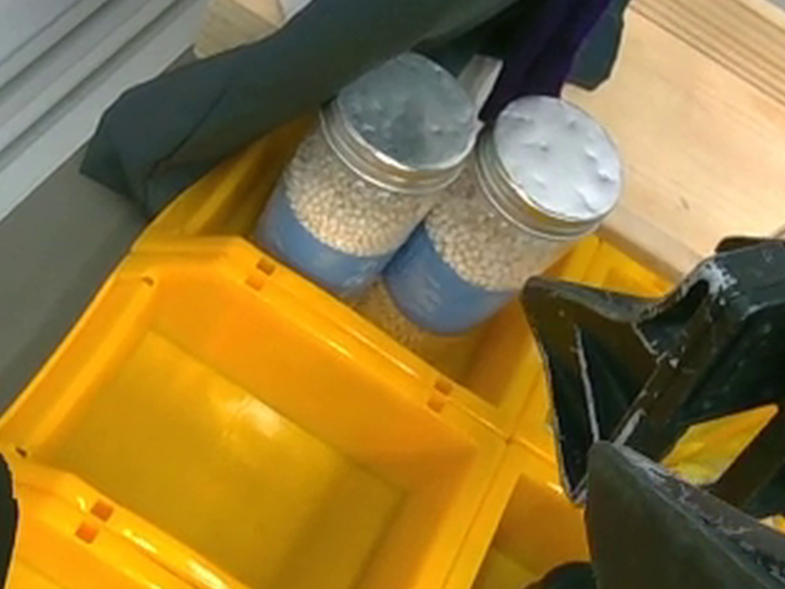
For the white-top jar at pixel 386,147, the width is 5 cm.
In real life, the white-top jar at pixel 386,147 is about 10 cm long.
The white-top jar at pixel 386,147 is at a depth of 35 cm.
